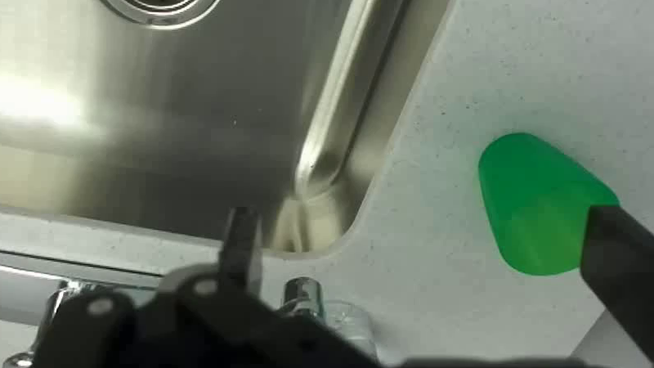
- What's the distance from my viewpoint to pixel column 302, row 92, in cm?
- Around 55.9 cm.
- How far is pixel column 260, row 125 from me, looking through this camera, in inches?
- Approximately 22.7 in.
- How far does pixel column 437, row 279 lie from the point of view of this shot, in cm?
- It's about 51.2 cm away.
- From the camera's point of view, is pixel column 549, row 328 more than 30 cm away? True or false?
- True
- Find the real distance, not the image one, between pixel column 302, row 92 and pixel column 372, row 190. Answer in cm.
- Around 15.0 cm.
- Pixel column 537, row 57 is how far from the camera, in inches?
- 15.9 in, roughly.
